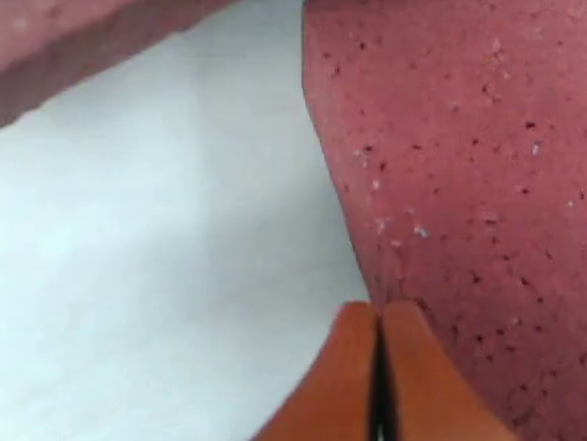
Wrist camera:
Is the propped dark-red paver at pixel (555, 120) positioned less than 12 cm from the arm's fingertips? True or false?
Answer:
true
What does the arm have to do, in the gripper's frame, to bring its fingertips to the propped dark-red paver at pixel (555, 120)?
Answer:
right by 3.4 cm, up by 3.8 cm, forward by 2.5 cm
